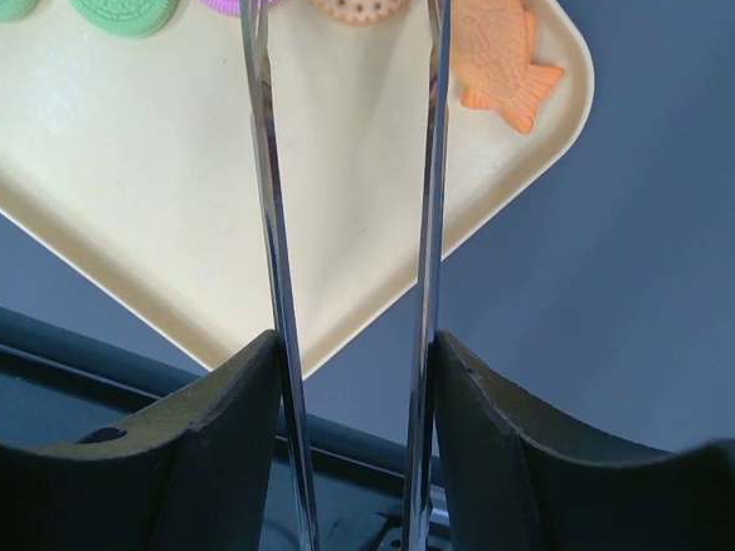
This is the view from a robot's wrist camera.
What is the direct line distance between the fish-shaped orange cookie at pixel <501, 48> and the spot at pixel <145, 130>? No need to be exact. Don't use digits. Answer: Fifteen centimetres.
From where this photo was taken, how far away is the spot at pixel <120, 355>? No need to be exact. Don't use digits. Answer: Twenty-seven centimetres.
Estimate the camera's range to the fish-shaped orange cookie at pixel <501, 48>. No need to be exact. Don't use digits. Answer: Eighteen centimetres.
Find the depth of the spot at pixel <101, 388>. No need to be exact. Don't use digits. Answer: Twenty-eight centimetres.
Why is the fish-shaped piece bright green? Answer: It's actually orange, not green.
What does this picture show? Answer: A gripper with two long metal fingers reaches over a cream-coloured tray holding several cookie-like pieces.
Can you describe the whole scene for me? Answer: A pale tray with rounded corners sits on a blue-grey surface, with colourful cookie-like pieces along the top of the view, some of them cut off by the edge. Two shiny metal gripper fingers extend over the tray from dark mounts at the bottom. Below the tray, a dark edge runs across the lower part of the view.
